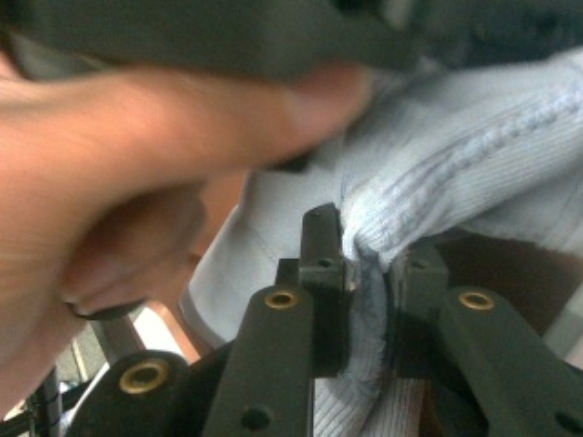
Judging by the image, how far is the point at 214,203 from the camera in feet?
0.729

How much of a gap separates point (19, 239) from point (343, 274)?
0.056 m

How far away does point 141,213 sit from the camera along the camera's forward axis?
9.1 cm

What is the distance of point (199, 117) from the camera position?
0.067 metres

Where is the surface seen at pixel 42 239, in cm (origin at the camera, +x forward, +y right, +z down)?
(6.9, -4.1, 0.4)

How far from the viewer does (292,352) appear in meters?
0.058

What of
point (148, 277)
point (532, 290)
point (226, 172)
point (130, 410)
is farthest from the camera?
point (532, 290)

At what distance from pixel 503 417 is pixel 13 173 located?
7.6 cm

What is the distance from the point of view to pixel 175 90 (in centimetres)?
6.5

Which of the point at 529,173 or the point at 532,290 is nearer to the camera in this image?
the point at 529,173

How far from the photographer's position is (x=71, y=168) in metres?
0.065

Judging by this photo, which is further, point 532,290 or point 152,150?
point 532,290

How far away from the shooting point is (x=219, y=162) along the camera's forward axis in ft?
0.242

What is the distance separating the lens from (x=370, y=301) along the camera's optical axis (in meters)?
0.083

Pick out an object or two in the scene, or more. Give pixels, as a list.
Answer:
- garment [478,155]

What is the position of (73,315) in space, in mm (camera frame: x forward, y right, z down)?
(108, -57, 26)

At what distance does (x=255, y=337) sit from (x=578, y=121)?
0.259 ft

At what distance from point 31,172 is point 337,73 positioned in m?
0.053
